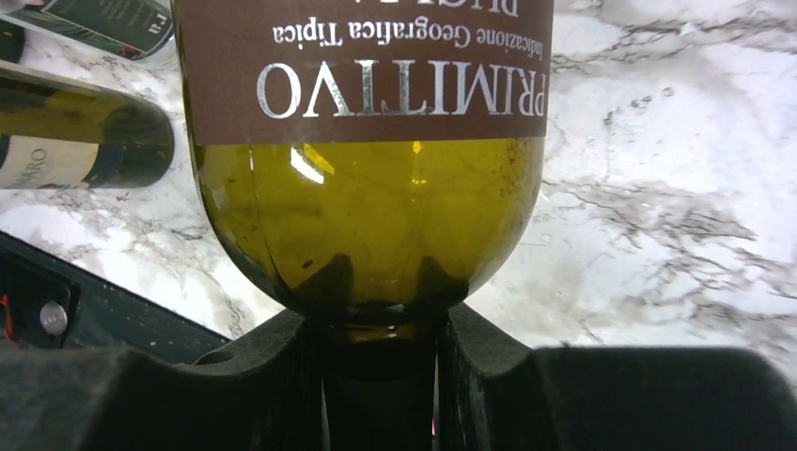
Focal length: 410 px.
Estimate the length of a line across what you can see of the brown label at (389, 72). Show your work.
Real span: about 6.6 cm
Edges: (185, 72), (549, 72)
Span in pixels = 549 - 185 = 364 px
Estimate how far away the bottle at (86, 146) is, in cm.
27.1
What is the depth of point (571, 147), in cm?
26.0
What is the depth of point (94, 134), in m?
0.26
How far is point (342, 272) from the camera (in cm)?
7.0
